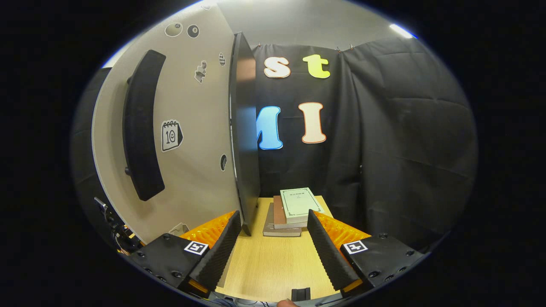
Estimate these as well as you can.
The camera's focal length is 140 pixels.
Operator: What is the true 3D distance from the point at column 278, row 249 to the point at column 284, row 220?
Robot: 0.143 m.
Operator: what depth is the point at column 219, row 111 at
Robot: 0.280 m.
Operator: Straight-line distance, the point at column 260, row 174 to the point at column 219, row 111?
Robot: 0.588 m.
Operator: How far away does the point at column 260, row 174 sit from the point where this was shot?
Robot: 0.816 m.
